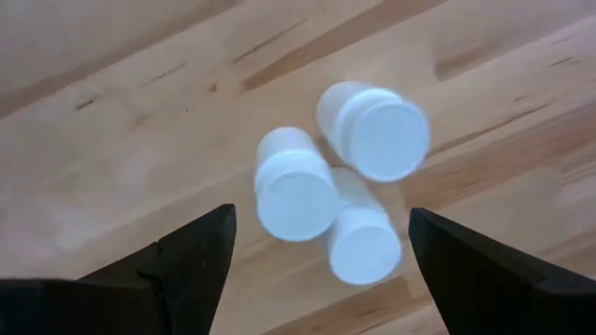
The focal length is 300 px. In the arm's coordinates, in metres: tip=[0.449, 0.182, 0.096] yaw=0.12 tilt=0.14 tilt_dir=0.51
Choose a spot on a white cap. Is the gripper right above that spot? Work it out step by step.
White cap: pixel (296, 194)
Spot straight below the gripper: (316, 197)
Error right in the image ≈ -0.009 m
Error up in the image ≈ 0.002 m
Image right, in the arm's axes = (cos(yaw), sin(yaw)) = (cos(0.12), sin(0.12)) = (0.993, 0.120)
Image up, in the arm's axes = (-sin(yaw), cos(yaw)) = (-0.120, 0.993)
Move = error right · image right + error up · image up = -0.009 · (0.993, 0.120) + 0.002 · (-0.120, 0.993) = (-0.009, 0.001) m
Goal = tip + move = (0.449, 0.182) + (-0.009, 0.001) = (0.440, 0.183) m
Distance to move = √((-0.009)² + 0.001²) = 0.009 m
Lined up (within 0.02 m)? 0.009 < 0.02, so yes
